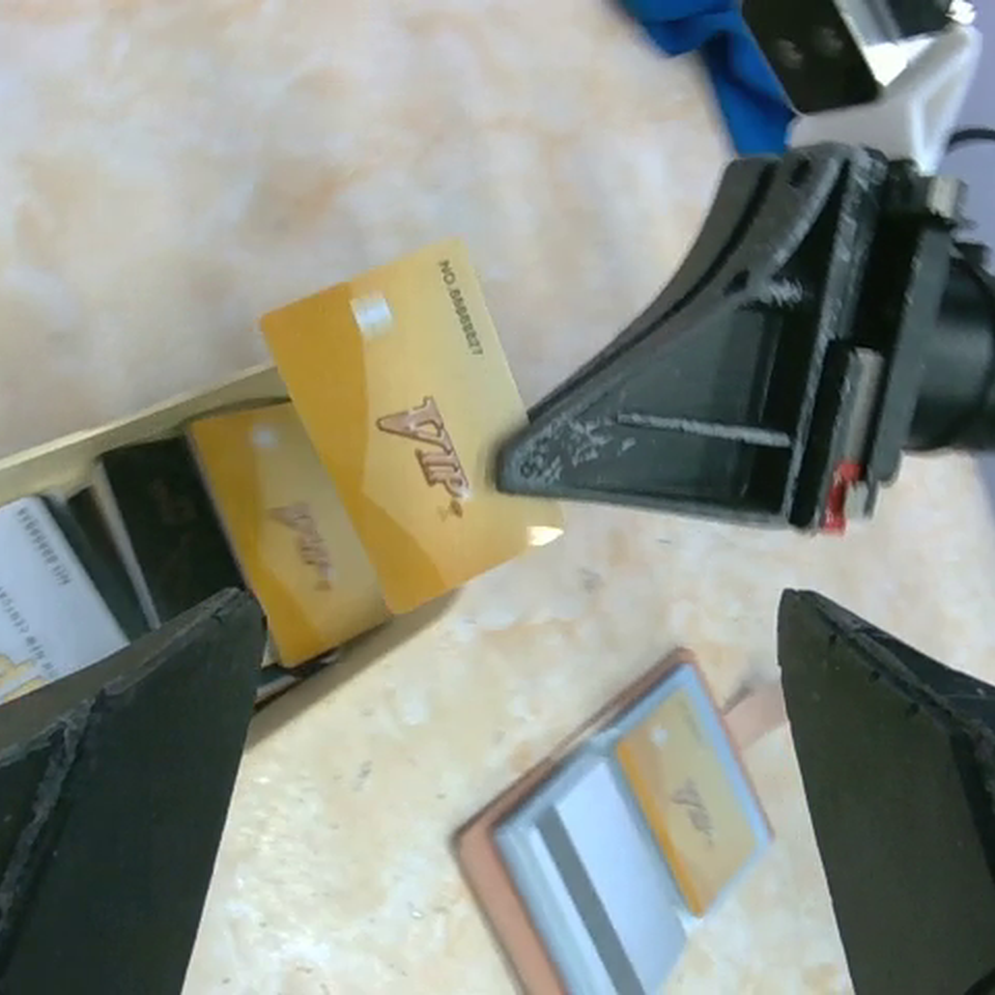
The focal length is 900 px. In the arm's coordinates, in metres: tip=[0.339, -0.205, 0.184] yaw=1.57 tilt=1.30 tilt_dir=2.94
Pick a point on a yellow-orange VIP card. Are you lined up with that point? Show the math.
Yellow-orange VIP card: at (382, 347)
Spot straight below the gripper: (186, 718)
Error right in the image ≈ 0.000 m
Error up in the image ≈ 0.076 m
Image right, in the arm's axes = (cos(yaw), sin(yaw)) = (cos(1.57), sin(1.57)) = (0.001, 1.000)
Image up, in the arm's axes = (-sin(yaw), cos(yaw)) = (-1.000, 0.001)
Move = error right × image right + error up × image up = 0.000 × (0.001, 1.000) + 0.076 × (-1.000, 0.001) = (-0.076, 0.000) m
Target = tip + move = (0.339, -0.205) + (-0.076, 0.000) = (0.263, -0.205) m
Distance to move = √((-0.076)² + 0.000²) = 0.076 m
Lined up (within 0.02 m)? 0.076 ≥ 0.02, so no
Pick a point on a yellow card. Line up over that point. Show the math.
Yellow card: at (674, 772)
Spot straight below the gripper: (186, 718)
Error right in the image ≈ 0.212 m
Error up in the image ≈ -0.008 m
Image right, in the arm's axes = (cos(yaw), sin(yaw)) = (cos(1.57), sin(1.57)) = (0.001, 1.000)
Image up, in the arm's axes = (-sin(yaw), cos(yaw)) = (-1.000, 0.001)
Move = error right × image right + error up × image up = 0.212 × (0.001, 1.000) + (-0.008) × (-1.000, 0.001) = (0.008, 0.212) m
Target = tip + move = (0.339, -0.205) + (0.008, 0.212) = (0.347, 0.007) m
Distance to move = √(0.008² + 0.212²) = 0.212 m
Lined up already (within 0.02 m)? 0.212 ≥ 0.02, so no
